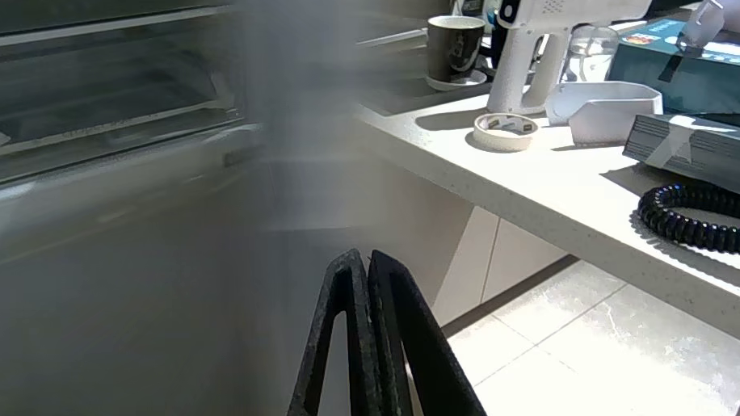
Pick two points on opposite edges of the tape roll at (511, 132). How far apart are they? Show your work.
Real size ≈ 8.7 cm
Edges: (471, 132), (535, 132)
Size in the image = 535 - 471 = 64 px
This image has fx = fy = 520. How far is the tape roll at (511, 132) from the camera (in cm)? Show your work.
Depth = focal length · real size / size in the image = 520 · 8.7 / 64 = 70.7 cm
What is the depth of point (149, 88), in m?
0.651
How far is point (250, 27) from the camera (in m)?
0.628
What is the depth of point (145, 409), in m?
0.810
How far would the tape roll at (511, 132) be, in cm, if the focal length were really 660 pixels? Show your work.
Depth = focal length · real size / size in the image = 660 · 8.7 / 64 = 89.7 cm
